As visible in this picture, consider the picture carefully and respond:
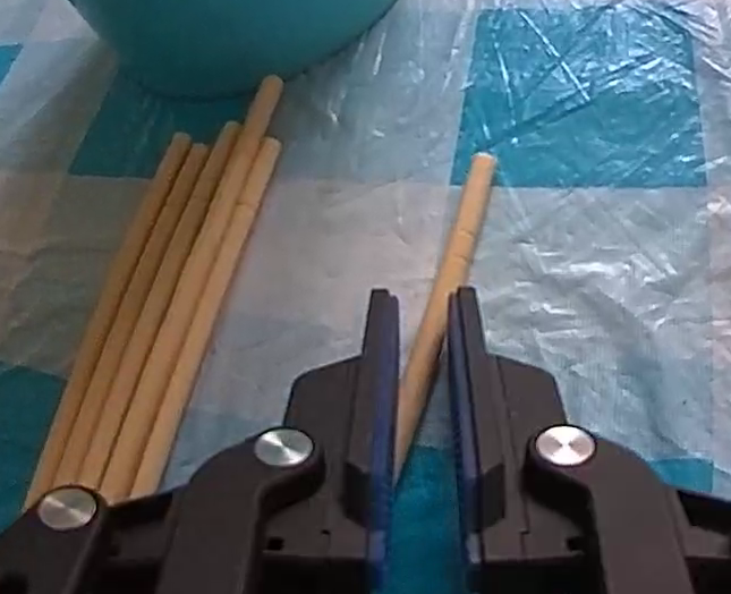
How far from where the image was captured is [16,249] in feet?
0.577

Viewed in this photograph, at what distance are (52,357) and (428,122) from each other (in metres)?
0.106

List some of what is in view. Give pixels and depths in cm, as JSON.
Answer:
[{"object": "lone chopstick", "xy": [464, 219], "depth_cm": 14.2}]

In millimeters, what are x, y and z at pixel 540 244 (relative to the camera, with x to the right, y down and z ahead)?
(34, -10, 135)

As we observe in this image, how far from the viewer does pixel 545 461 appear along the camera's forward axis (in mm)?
81

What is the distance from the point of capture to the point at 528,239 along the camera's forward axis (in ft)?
0.447

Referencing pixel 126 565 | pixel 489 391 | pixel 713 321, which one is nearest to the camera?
pixel 126 565

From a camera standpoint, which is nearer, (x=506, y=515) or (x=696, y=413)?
(x=506, y=515)

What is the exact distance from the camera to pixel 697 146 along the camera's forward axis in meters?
0.133

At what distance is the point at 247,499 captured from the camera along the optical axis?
0.077 meters

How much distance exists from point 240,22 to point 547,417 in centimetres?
11.6

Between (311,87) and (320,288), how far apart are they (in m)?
0.058

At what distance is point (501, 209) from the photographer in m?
0.141

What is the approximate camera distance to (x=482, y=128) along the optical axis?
152 mm

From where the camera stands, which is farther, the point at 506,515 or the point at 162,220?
the point at 162,220

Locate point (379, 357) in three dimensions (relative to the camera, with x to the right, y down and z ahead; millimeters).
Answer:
(2, 9, 106)

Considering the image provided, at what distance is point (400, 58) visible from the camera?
0.550 feet

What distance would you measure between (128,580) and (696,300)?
10.5cm
